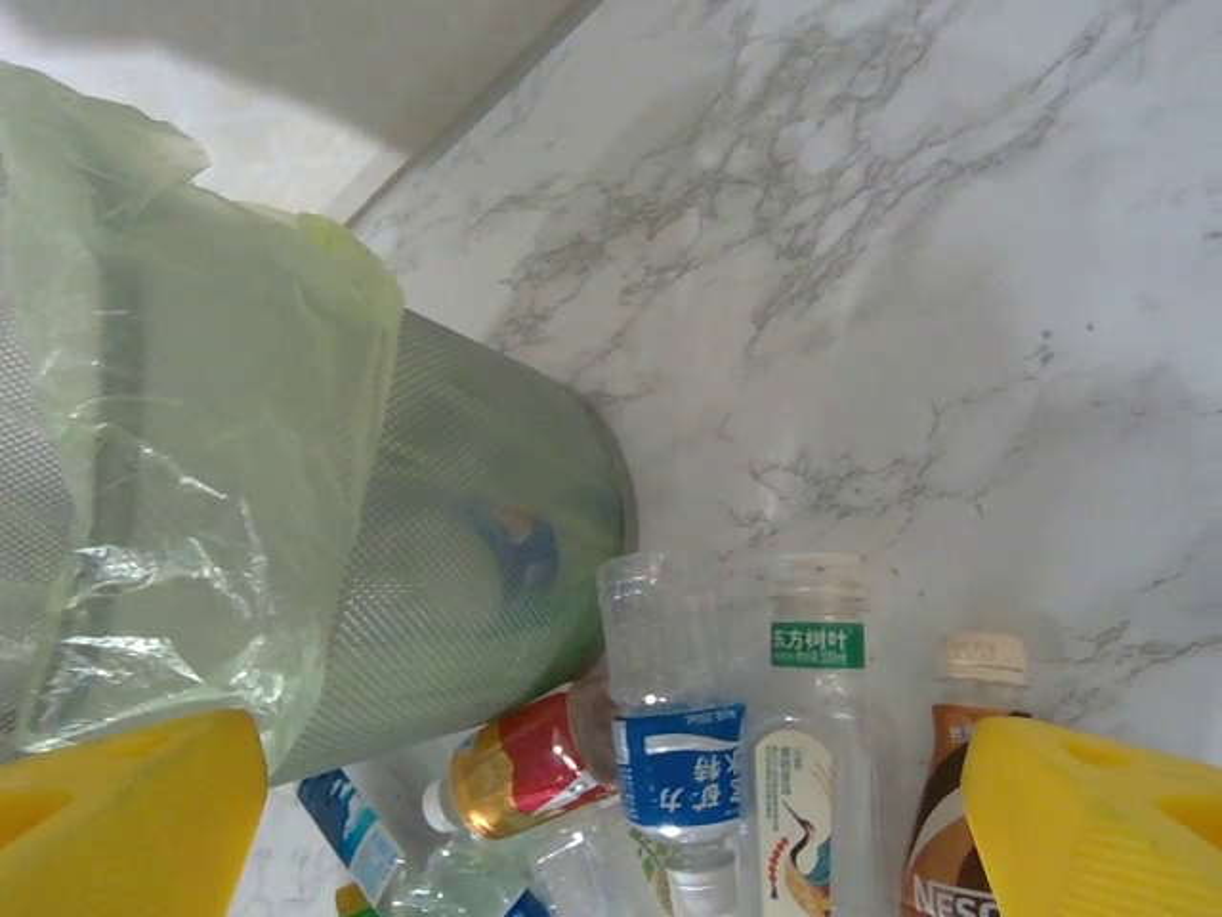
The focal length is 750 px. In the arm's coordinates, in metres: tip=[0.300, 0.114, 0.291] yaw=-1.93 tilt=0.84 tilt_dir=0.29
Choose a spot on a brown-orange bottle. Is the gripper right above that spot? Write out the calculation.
Brown-orange bottle: at (982, 667)
Where the gripper would land: (975, 665)
Offset right in the picture: about 0.002 m
Offset up in the picture: about 0.000 m
Picture right, in the arm's axes = (cos(yaw), sin(yaw)) = (cos(-1.93), sin(-1.93)) = (-0.352, -0.936)
Picture up, in the arm's axes = (-sin(yaw), cos(yaw)) = (0.936, -0.352)
Move = offset right * picture right + offset up * picture up = 0.002 * (-0.352, -0.936) + 0.000 * (0.936, -0.352) = (-0.001, -0.002) m
Target = tip + move = (0.300, 0.114) + (-0.001, -0.002) = (0.299, 0.112) m
Length of the move = sqrt((-0.001)^2 + (-0.002)^2) = 0.002 m
Lined up (within 0.02 m)? 0.002 < 0.02, so yes
